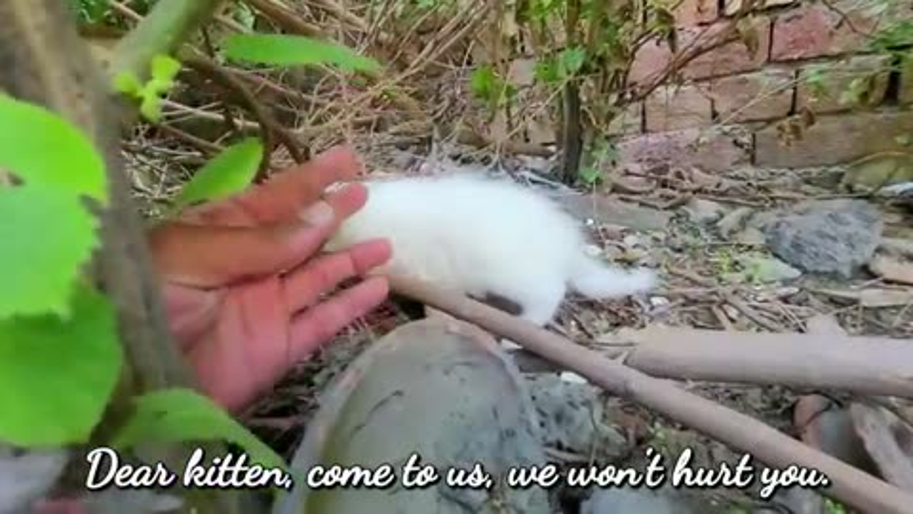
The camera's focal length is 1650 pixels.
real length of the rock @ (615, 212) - 0.14 metres
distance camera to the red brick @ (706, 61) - 2.44 metres
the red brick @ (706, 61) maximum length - 0.20 metres
